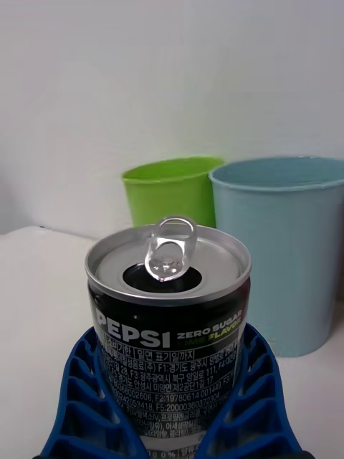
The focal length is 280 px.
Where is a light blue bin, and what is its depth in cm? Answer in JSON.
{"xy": [287, 244], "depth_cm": 28.5}
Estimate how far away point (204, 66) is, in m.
0.427
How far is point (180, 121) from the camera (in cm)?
48.6
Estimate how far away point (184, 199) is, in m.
0.368
